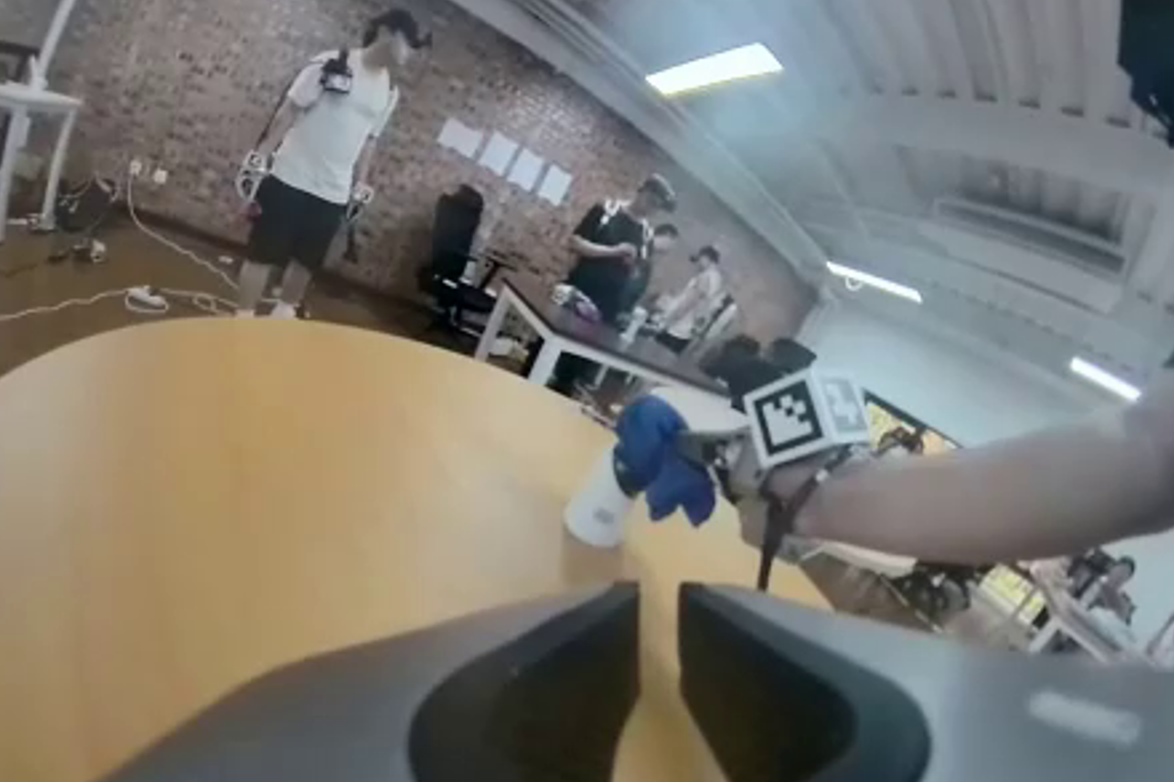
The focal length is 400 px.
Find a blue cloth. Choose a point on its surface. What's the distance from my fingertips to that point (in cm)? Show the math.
Where the fingertips would meet: at (673, 578), depth ≈ 11.0 cm
Blue cloth: at (649, 465), depth ≈ 41.5 cm
Forward = object depth − fingertip depth = 41.5 − 11.0 = 30.5 cm
Right of the fingertips ≈ -0.4 cm
Down from the fingertips ≈ 2.2 cm
Total distance = √(forward² + right² + down²) = √(30.5² + (-0.4)² + 2.2²) = 30.6 cm
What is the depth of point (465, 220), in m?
2.578
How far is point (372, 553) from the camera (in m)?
0.261
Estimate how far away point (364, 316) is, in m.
2.364
